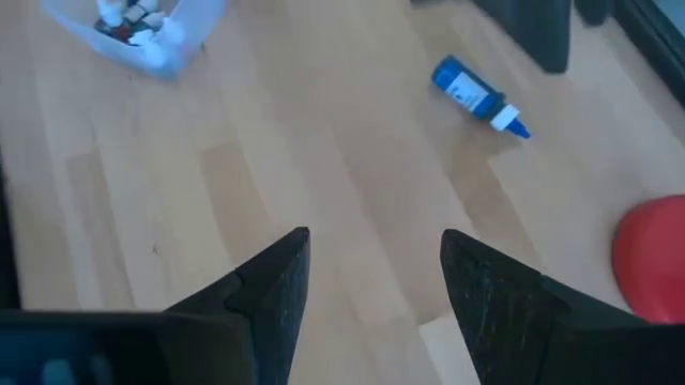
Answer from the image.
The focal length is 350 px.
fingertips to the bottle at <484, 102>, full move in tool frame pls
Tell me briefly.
135 mm right, 18 mm up and 268 mm forward in the hand's frame.

